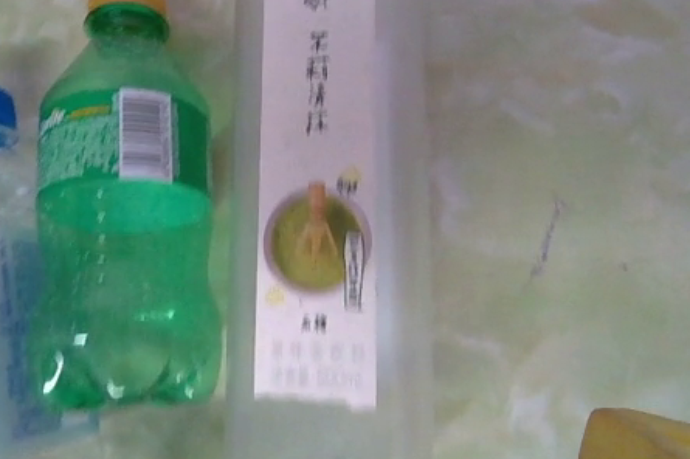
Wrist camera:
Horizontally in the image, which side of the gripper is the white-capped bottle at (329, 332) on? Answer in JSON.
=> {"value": "right"}
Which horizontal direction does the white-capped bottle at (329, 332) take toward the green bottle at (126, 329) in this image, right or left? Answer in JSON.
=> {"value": "left"}
